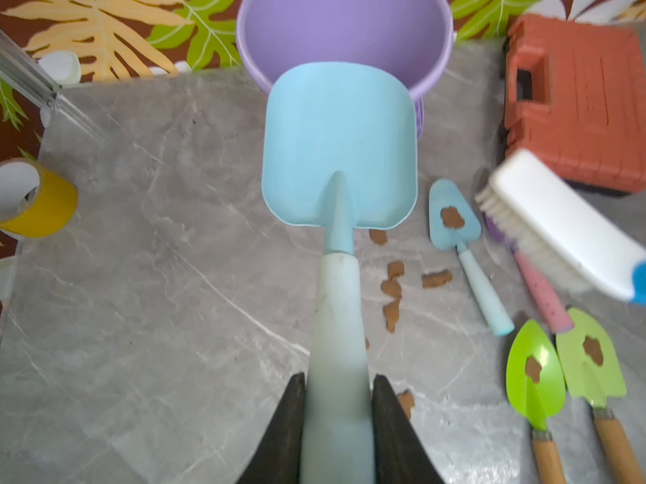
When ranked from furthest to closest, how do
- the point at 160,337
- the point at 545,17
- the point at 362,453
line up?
the point at 545,17 → the point at 160,337 → the point at 362,453

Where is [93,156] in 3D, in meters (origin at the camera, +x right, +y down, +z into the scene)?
(-0.355, -0.124, 0.439)

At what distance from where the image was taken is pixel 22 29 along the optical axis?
0.43 meters

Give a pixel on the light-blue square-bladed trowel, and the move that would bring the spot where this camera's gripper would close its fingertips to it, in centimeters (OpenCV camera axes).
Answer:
[339,146], offset (0.3, -9.1, 2.9)

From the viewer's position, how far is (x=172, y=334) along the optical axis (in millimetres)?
353

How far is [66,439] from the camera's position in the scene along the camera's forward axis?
0.33 meters

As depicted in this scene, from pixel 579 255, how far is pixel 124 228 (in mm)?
493

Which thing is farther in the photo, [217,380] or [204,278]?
[204,278]

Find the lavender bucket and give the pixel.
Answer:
[350, 33]

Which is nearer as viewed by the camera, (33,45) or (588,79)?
(588,79)

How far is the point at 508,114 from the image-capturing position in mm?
387

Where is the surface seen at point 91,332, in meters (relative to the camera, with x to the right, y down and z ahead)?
(-0.290, 0.107, 0.359)

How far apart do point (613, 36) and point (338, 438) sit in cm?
65.8

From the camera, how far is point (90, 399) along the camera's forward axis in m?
0.34

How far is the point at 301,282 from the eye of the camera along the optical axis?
36.4 cm

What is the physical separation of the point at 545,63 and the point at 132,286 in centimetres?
66.4

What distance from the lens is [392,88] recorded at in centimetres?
12.7

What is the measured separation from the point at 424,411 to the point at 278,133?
0.33m

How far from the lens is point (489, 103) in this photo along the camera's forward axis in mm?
439
